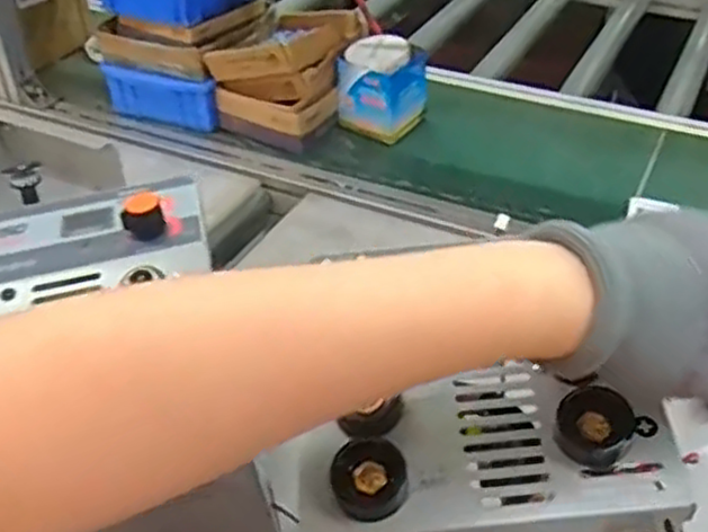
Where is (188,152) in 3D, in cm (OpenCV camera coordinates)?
(-22.5, -15.4, 110.1)

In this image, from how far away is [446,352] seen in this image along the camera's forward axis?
27.8 centimetres

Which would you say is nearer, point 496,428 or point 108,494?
point 108,494

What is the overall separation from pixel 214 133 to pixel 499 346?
90.3 cm

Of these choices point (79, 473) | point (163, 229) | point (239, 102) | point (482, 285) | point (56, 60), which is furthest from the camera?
point (56, 60)

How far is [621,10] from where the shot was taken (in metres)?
1.49

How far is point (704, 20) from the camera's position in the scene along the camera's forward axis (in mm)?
1462

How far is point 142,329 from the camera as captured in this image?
0.800ft

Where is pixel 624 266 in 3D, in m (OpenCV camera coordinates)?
(0.099, 0.000, 0.290)

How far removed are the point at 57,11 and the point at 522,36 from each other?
78.7 centimetres

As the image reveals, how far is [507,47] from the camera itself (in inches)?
55.47

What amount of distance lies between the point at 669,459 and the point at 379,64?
0.79m

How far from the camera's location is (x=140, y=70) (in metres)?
1.10

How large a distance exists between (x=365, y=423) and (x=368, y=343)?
0.08 metres

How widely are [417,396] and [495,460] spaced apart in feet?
0.14

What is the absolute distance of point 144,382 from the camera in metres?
0.24

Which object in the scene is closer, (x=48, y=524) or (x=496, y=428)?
(x=48, y=524)

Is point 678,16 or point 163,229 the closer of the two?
point 163,229

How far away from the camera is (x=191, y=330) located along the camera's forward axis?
9.88 inches

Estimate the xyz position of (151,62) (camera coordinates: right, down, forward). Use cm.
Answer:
(-26.8, -26.9, 107.5)

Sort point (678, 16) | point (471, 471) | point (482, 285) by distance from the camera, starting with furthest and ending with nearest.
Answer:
point (678, 16) → point (471, 471) → point (482, 285)

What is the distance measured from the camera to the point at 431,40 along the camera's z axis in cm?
143.3
